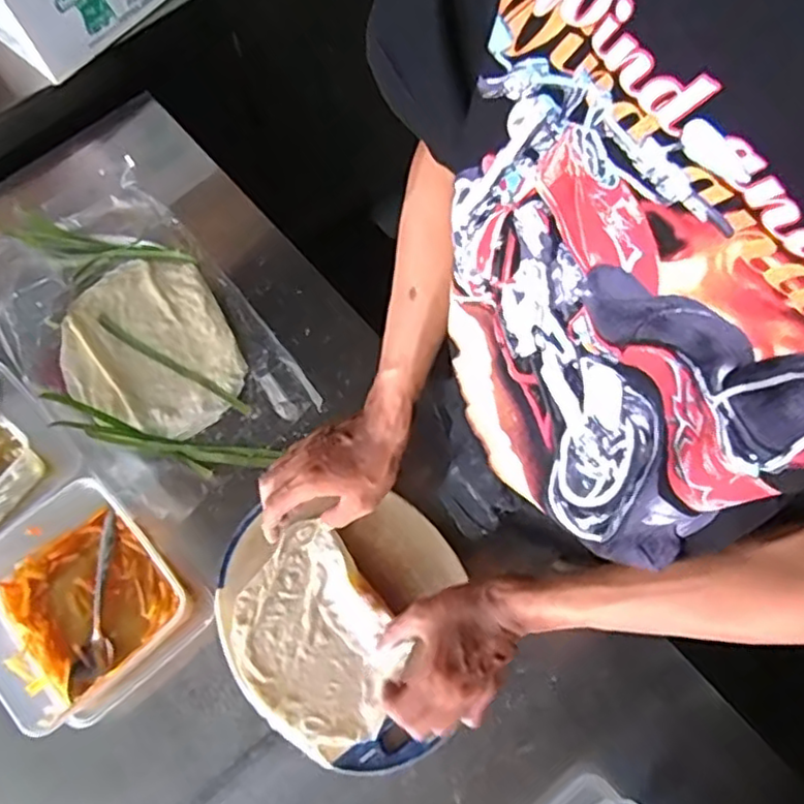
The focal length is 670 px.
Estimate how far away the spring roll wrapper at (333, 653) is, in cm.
60.9
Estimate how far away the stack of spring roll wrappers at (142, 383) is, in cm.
72.4
